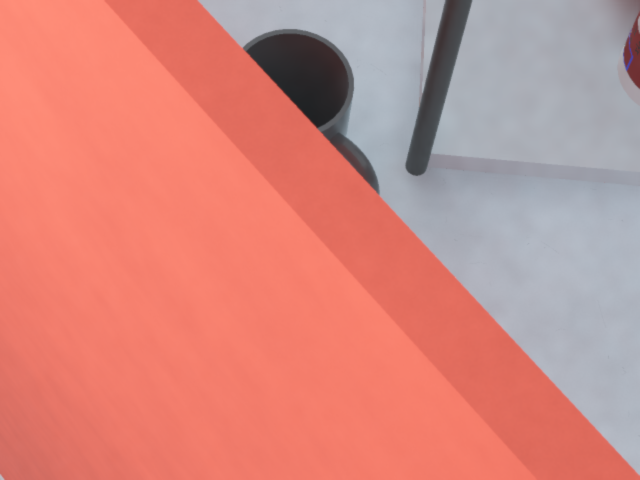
Work out how far the surface at <57, 425> is from the camera's viewpoint.
=> The surface at <57, 425> sits 106 cm from the camera.
Has the surface at <8, 31> got more than 20 cm of space between it and the camera? True or false?
=> True.
For this image, determine the depth of the surface at <271, 417>.
=> The camera depth at the surface at <271, 417> is 54 cm.
camera to the surface at <639, 47> distance pls
=> The camera depth at the surface at <639, 47> is 92 cm.
